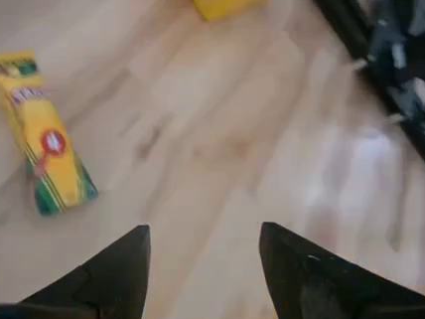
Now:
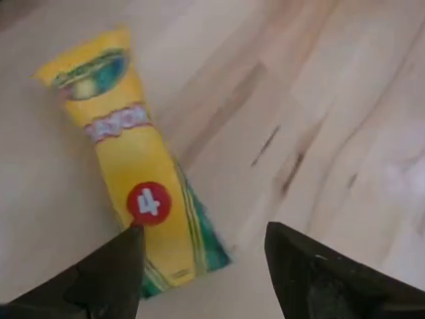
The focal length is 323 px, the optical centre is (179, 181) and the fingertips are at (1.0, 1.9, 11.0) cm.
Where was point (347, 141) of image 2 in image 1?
[193, 127]
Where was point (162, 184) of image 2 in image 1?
[61, 133]
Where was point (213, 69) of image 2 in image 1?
[93, 68]
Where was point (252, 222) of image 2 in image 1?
[118, 173]
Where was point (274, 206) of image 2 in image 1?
[135, 164]
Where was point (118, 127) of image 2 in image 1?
[29, 97]
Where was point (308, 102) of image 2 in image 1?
[163, 99]
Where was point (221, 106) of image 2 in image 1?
[97, 94]
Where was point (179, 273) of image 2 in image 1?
[69, 195]
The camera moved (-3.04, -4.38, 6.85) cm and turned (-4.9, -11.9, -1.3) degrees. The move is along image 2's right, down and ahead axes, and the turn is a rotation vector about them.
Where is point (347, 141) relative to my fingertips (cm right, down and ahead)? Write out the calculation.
In image 1: (193, 127)
Lens distortion: small
With the camera's turn undone = (193, 127) rotated by (4.9, 11.9, 1.3) degrees = (264, 97)
Parallax in x = 264 − 347 = -83 px
Pixels from centre = 264 − 179 = 85 px
Depth = (focal length × move right − pixels from centre × move ahead) / parallax = (323 × (-3.04) − 85 × 6.85) / (-83) = (-981.92 − 582.25) / (-83) = -1564.17 / (-83) = 18.8 cm
Right of the camera = (x − centre x) × depth / focal length = (347 − 179) × 18.8 / 323 = 9.8 cm
Down from the camera = (y − centre y) × depth / focal length = (141 − 181) × 18.8 / 323 = -2.3 cm
Offset = (right, down, depth) − fingertips = (9.8, -2.3, 18.8) − (1.0, 1.9, 11.0) = (8.8, -4.2, 7.8) cm
If I closed now, would that point be between the fingertips? no
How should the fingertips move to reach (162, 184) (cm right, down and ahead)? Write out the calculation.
In image 1: (61, 133)
Lens distortion: small
With the camera's turn undone = (61, 133) rotated by (4.9, 11.9, 1.3) degrees = (133, 106)
Parallax in y = 106 − 184 = -78 px
Pixels from centre = 106 − 181 = -75 px
Depth = (focal length × move down − pixels from centre × move ahead) / parallax = (323 × (-4.38) − (-75) × 6.85) / (-78) = (-1414.74 − (-513.75)) / (-78) = -900.99 / (-78) = 11.6 cm
Right of the camera = (x − centre x) × depth / focal length = (162 − 179) × 11.6 / 323 = -0.6 cm
Down from the camera = (y − centre y) × depth / focal length = (184 − 181) × 11.6 / 323 = 0.1 cm
Offset = (right, down, depth) − fingertips = (-0.6, 0.1, 11.6) − (1.0, 1.9, 11.0) = (-1.6, -1.8, 0.6) cm
If I closed now, would that point be between the fingertips? maybe
